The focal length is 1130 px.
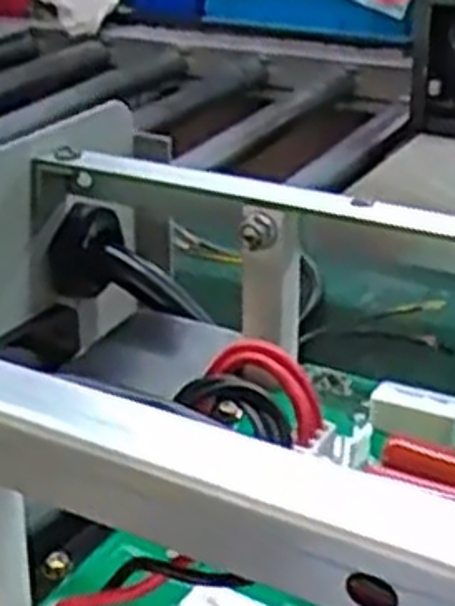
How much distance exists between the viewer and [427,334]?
0.912 metres

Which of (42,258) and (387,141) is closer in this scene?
(42,258)

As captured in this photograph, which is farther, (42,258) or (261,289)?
(42,258)

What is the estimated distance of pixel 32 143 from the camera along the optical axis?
12.54 inches

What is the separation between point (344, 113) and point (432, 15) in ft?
1.453

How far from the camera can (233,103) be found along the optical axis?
1710 millimetres

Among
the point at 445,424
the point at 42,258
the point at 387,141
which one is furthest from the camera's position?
the point at 387,141

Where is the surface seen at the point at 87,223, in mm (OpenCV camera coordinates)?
(-43, -24, 346)

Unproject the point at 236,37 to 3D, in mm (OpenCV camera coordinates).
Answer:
(16, -486, 2083)

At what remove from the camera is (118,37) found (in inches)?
84.65

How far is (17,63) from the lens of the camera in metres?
2.149

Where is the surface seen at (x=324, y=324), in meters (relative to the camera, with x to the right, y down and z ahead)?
(0.077, 0.017, 0.905)

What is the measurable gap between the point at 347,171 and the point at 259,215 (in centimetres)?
117.9

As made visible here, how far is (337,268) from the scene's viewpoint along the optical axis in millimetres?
1018

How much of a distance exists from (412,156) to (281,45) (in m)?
0.736

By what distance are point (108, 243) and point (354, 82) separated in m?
1.609

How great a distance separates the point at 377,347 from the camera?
0.895 metres

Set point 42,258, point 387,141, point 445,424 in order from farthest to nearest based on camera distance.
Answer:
1. point 387,141
2. point 42,258
3. point 445,424

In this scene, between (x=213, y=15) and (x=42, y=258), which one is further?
(x=213, y=15)

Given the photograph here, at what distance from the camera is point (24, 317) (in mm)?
329

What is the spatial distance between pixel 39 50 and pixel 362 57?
637 mm

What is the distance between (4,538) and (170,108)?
1517 mm

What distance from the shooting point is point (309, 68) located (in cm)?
197.4
